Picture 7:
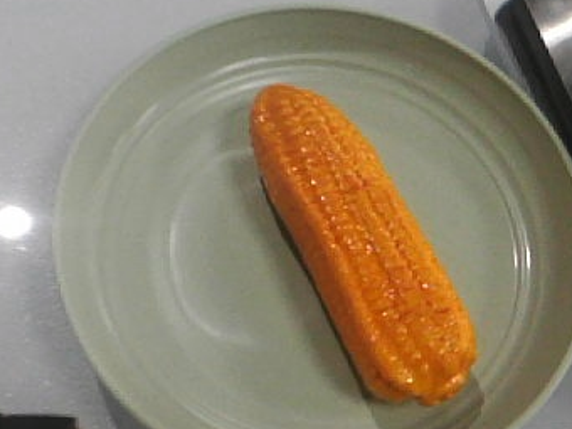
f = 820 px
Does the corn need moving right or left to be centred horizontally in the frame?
left
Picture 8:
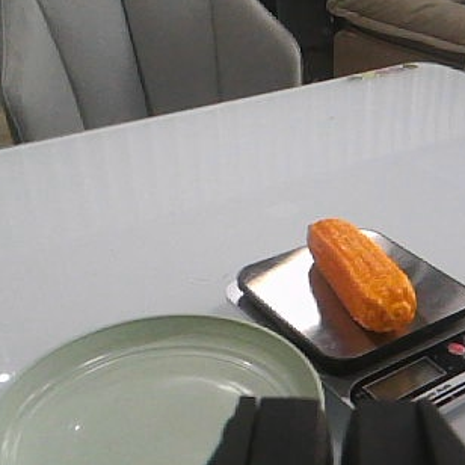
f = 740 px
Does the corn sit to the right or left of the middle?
right
